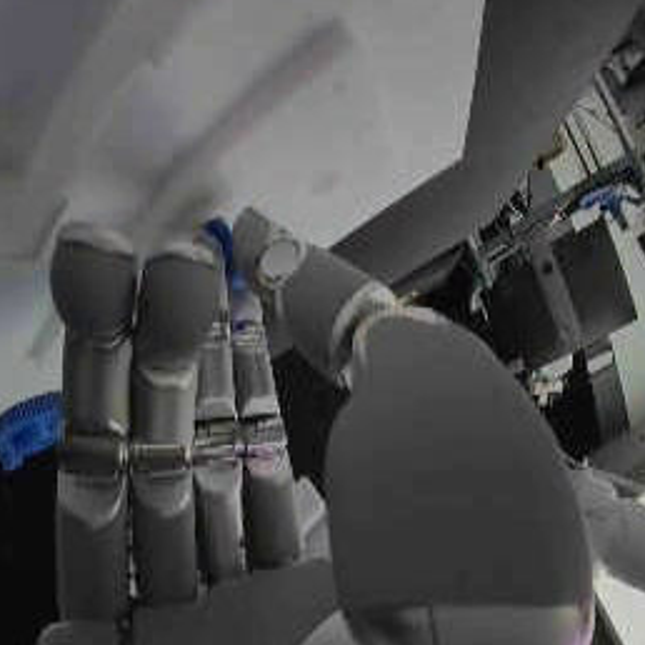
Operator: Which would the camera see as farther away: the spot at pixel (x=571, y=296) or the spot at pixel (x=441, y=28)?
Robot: spot at pixel (x=571, y=296)
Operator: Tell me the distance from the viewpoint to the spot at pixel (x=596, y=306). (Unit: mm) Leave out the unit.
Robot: 882
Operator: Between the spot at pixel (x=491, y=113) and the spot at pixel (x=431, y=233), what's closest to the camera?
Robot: spot at pixel (x=491, y=113)
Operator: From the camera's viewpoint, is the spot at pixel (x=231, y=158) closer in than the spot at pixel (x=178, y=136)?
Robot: no
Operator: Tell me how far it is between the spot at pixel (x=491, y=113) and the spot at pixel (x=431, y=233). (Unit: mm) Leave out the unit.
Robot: 230
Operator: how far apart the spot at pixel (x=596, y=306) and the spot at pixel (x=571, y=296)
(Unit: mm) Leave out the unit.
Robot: 92
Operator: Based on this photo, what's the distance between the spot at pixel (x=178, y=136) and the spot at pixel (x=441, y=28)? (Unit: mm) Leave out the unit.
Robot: 91
